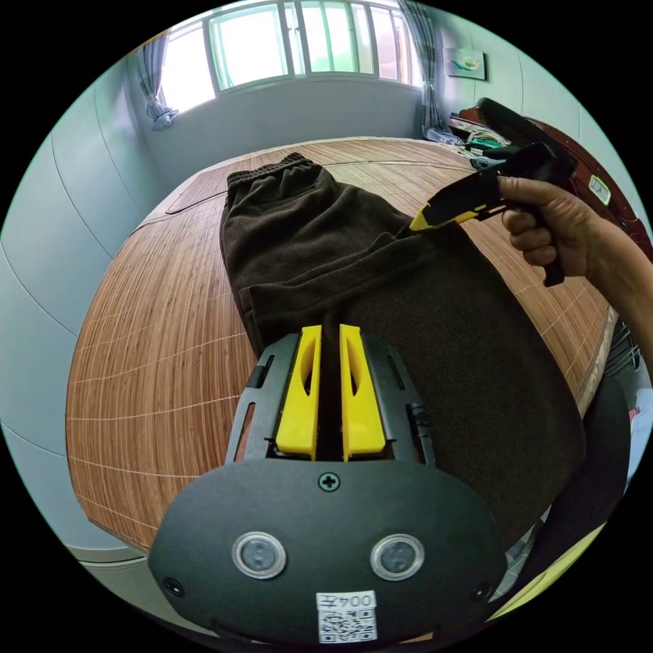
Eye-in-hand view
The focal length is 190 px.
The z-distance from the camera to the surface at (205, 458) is 0.127 metres.
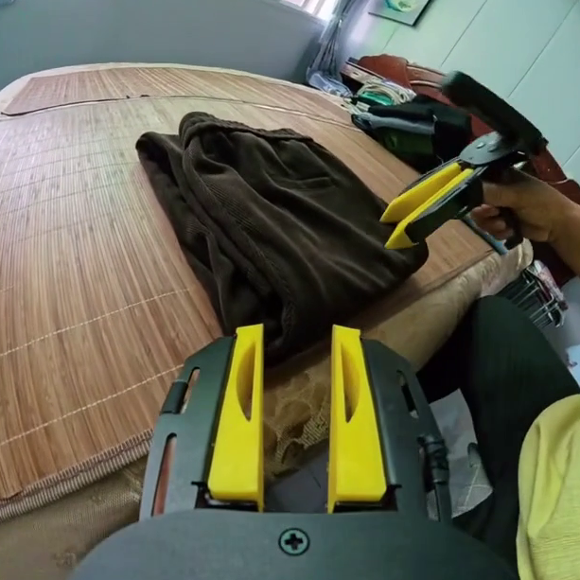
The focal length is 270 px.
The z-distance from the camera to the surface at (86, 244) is 0.219 metres.
